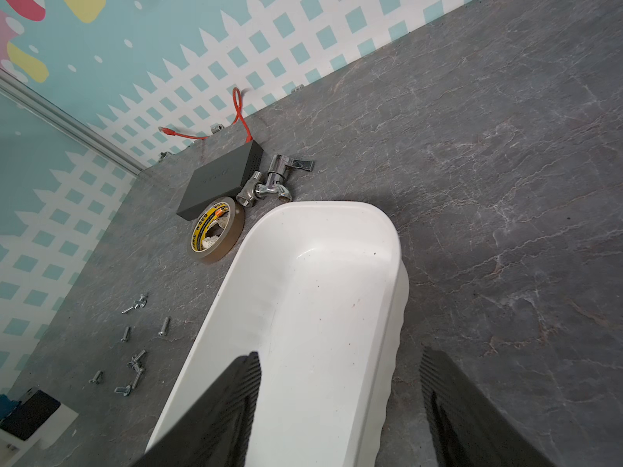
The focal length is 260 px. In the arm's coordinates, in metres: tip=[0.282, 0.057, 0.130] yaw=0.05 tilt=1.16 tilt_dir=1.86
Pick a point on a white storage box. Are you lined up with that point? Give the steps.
White storage box: at (315, 282)
Going straight down, the gripper lands at: (423, 403)
Gap right in the picture ≈ -0.091 m
Gap up in the picture ≈ 0.101 m
Picture right, in the arm's axes = (cos(yaw), sin(yaw)) = (cos(0.05), sin(0.05)) = (0.999, 0.050)
Picture up, in the arm's axes = (-sin(yaw), cos(yaw)) = (-0.050, 0.999)
Move = gap right · picture right + gap up · picture up = -0.091 · (0.999, 0.050) + 0.101 · (-0.050, 0.999) = (-0.096, 0.096) m
New position = tip + move = (0.282, 0.057) + (-0.096, 0.096) = (0.186, 0.153) m
Length of the move = √((-0.096)² + 0.096²) = 0.136 m
Lined up (within 0.02 m)? 0.136 ≥ 0.02, so no
